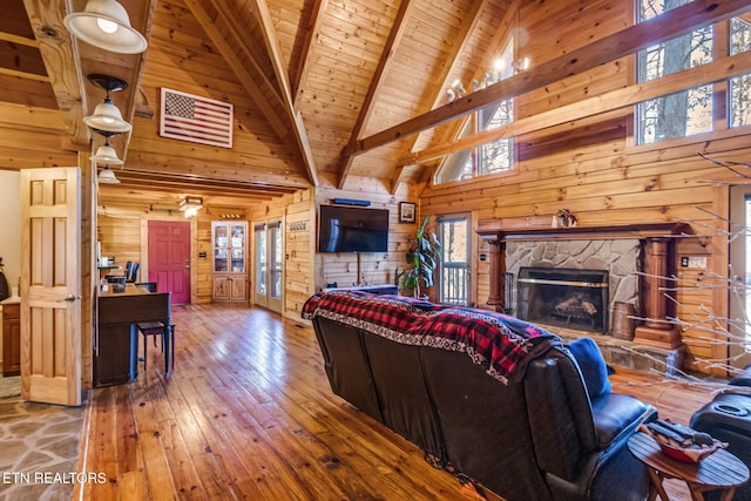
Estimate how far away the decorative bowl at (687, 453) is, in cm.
155.5
